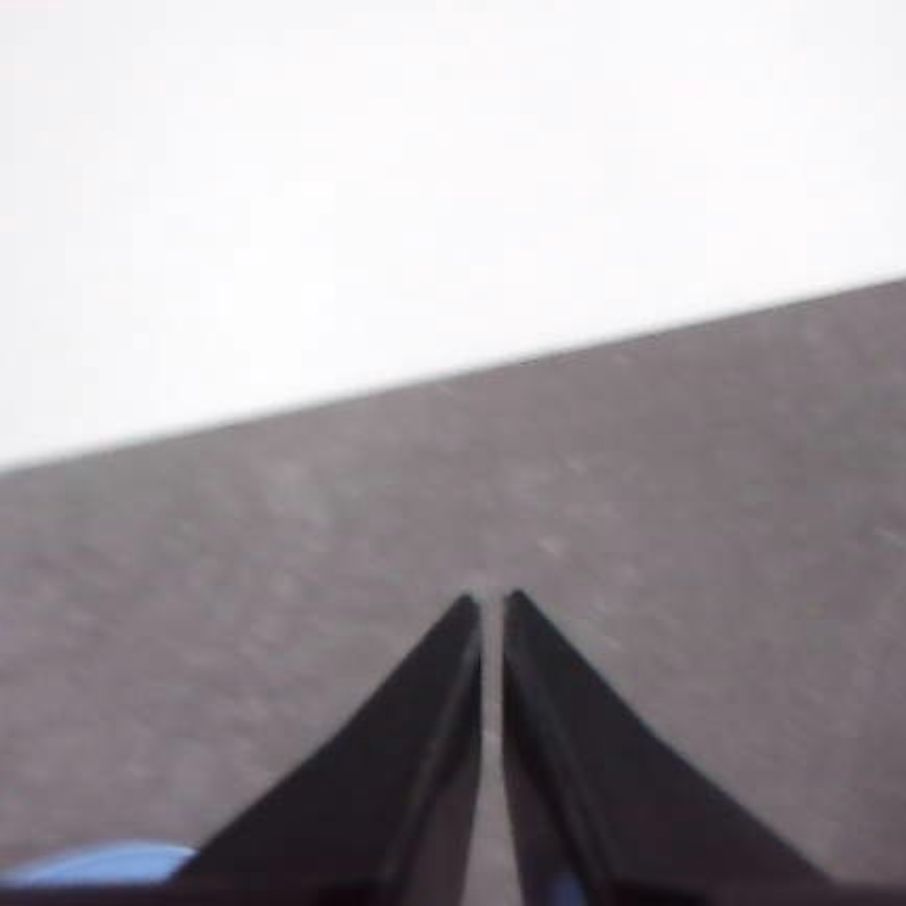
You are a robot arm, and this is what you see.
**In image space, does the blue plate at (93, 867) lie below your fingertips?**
yes

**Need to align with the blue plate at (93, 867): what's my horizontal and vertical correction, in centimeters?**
left by 14.4 centimetres and down by 21.4 centimetres

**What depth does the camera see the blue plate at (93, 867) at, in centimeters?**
34.8 centimetres

